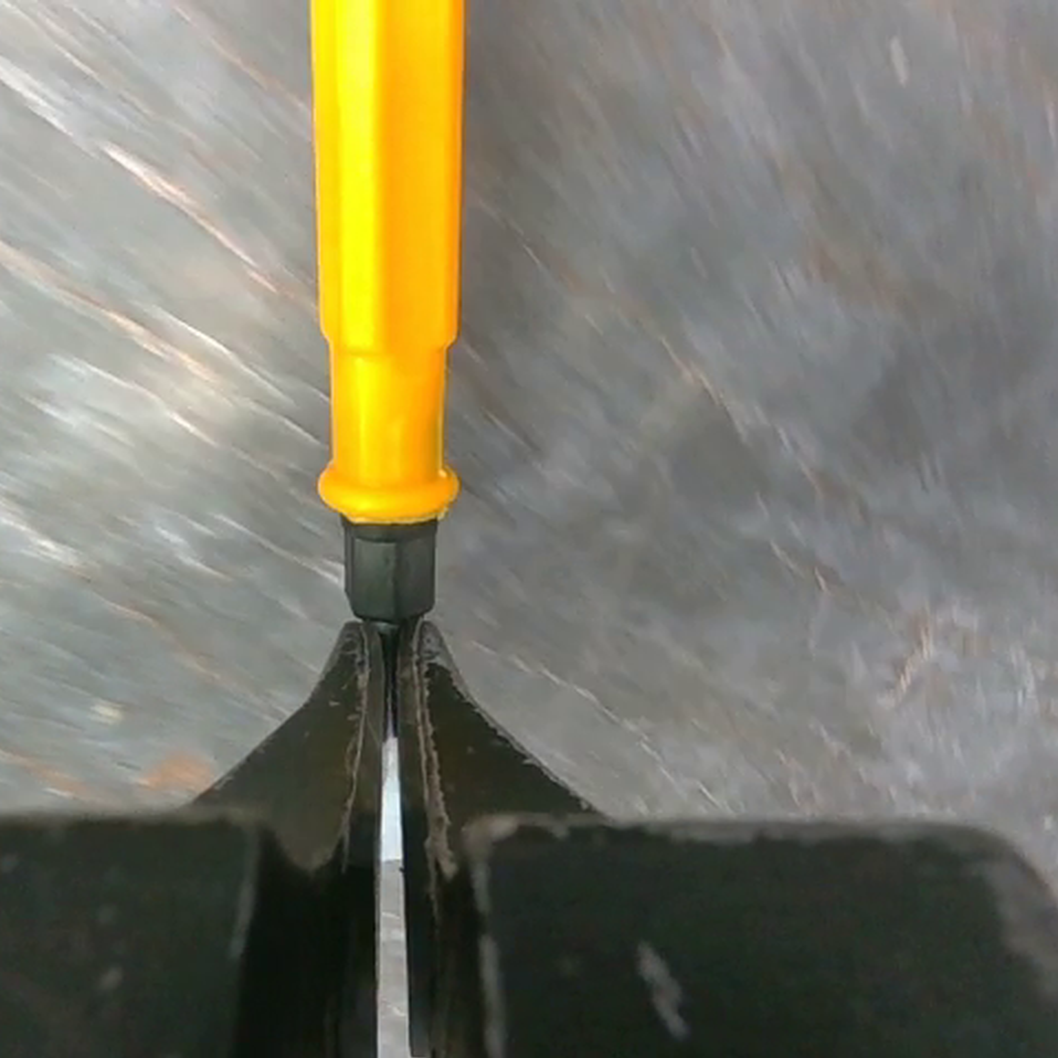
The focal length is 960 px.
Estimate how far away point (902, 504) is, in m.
0.163
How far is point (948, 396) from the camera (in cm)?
15.5
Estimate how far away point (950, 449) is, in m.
0.159
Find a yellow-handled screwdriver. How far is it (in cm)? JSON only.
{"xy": [398, 115], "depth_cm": 10.8}
